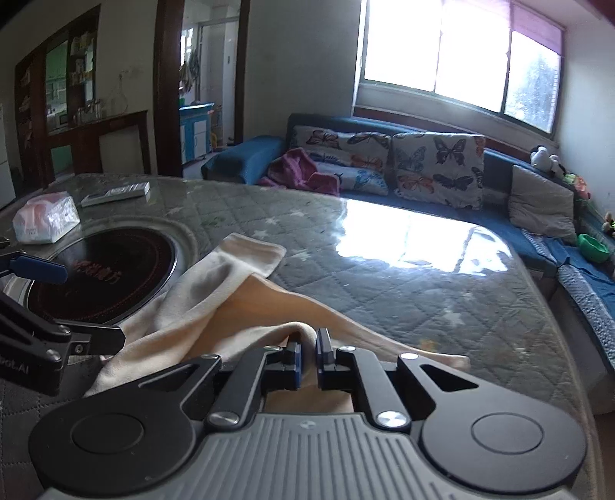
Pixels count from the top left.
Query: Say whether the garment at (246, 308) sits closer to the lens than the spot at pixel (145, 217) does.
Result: Yes
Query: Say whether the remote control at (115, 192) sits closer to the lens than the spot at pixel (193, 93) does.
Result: Yes
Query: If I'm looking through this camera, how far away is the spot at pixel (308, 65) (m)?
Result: Maybe 1.584 metres.
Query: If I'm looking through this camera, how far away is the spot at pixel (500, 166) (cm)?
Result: 151.5 centimetres.
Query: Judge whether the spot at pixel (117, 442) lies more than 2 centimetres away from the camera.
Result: Yes
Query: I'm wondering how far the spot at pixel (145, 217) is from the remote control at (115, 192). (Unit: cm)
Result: The distance is about 15.1 centimetres.
